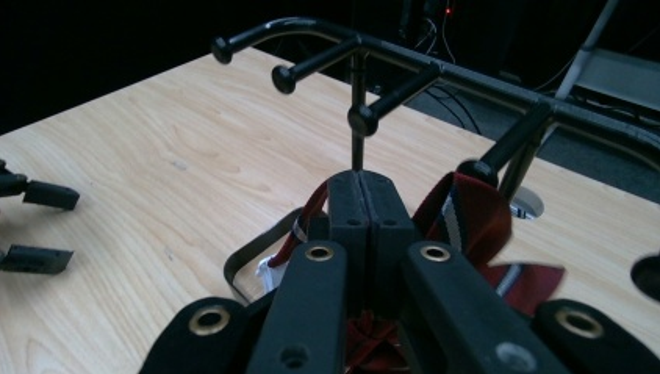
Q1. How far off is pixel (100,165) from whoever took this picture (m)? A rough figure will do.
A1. 0.39 m

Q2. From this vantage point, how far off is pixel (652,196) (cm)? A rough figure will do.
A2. 124 cm

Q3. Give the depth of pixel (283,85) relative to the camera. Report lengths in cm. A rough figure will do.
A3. 14 cm

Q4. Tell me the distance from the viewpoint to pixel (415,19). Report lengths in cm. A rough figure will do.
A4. 160 cm

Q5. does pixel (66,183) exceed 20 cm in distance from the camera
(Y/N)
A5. Y

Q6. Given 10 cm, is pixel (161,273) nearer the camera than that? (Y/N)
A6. N

